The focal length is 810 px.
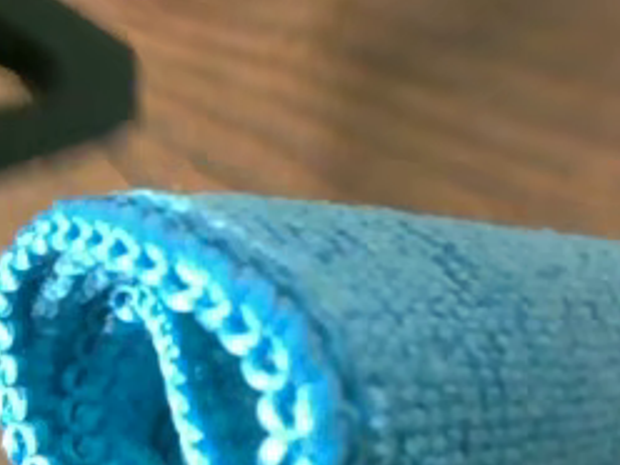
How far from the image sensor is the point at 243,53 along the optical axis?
0.264m

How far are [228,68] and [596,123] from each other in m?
0.119

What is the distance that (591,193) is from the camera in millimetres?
185

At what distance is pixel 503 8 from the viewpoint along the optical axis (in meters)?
0.218

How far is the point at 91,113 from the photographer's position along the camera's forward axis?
4.90 inches

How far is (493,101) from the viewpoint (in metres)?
0.208

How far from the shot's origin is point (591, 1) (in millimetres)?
206

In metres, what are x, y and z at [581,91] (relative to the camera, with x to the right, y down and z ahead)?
(0.061, -0.032, 0.197)

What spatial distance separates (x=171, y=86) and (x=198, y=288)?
228 millimetres

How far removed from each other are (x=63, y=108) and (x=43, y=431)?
0.206 ft

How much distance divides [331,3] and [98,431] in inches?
7.87

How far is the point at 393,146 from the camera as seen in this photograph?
21.8cm

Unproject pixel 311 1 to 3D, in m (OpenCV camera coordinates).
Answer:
(-0.001, -0.071, 0.257)

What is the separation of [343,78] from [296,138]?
2.1cm

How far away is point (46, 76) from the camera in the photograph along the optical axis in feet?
0.401

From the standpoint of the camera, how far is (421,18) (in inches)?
9.10

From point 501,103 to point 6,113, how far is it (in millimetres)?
129

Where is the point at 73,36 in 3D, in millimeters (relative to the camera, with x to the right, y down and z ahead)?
(-37, -30, 124)
